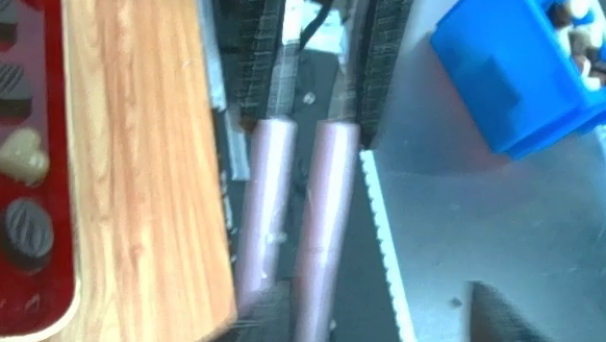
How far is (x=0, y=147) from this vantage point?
1.263 feet

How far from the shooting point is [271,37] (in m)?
0.131

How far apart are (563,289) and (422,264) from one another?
0.526 feet

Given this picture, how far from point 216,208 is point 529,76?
293 millimetres

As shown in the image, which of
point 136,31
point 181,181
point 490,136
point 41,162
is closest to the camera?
point 41,162

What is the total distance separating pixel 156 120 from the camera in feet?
1.467

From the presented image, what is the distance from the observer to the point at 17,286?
354mm

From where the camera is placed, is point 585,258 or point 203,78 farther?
point 585,258

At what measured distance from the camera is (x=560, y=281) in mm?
573

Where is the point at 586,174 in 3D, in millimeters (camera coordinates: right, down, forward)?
(294, 3, 672)

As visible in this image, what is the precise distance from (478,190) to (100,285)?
32.9 cm

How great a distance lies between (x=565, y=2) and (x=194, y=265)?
51.2cm

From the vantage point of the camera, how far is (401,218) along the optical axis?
0.510 m

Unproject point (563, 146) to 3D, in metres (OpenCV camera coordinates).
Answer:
(0.270, -0.026, 0.676)

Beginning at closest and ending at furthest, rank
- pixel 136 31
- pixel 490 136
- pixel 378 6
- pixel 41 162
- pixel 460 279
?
1. pixel 378 6
2. pixel 41 162
3. pixel 136 31
4. pixel 460 279
5. pixel 490 136

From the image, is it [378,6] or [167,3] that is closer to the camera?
[378,6]

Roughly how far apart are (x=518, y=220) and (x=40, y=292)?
1.291ft

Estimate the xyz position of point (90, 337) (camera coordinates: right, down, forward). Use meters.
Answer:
(-0.109, 0.087, 0.361)

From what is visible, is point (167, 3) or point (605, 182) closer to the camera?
point (167, 3)

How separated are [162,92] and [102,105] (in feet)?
0.140

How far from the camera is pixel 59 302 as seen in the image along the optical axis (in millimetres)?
352

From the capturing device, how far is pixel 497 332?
106mm

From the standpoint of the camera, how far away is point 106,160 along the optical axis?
41.7 cm
